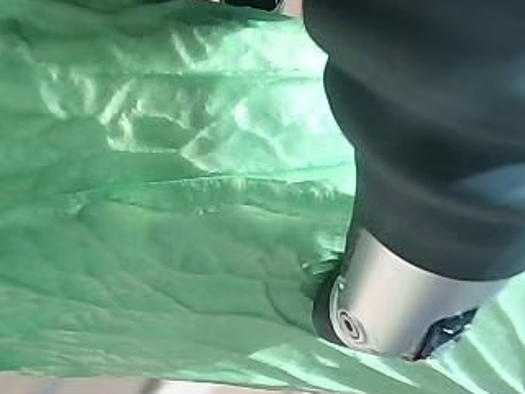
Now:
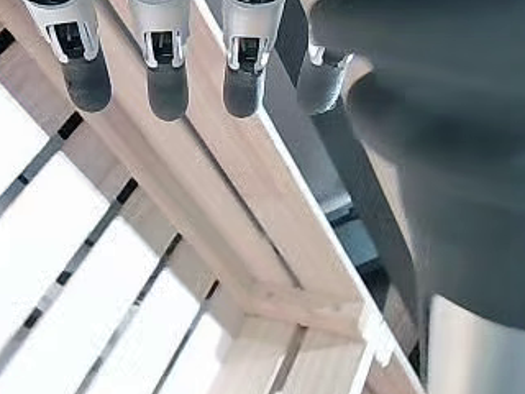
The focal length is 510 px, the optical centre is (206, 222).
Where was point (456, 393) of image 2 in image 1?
on the gripper
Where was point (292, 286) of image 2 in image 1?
hidden
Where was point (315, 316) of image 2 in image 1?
hidden
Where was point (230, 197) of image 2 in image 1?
hidden
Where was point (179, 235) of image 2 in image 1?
hidden
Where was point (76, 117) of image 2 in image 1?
out of view
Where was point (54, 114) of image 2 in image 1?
out of view
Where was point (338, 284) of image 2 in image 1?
hidden
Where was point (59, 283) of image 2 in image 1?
hidden
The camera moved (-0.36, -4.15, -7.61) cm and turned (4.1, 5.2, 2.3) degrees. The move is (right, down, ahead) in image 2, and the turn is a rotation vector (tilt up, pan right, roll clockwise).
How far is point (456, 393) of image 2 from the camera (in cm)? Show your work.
In image 1: it moves with the camera, so can't triangulate
Depth by eye ~ 8.8 cm
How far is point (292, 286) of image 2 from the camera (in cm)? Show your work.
In image 1: hidden, so can't triangulate
Depth by eye ~ 56.1 cm
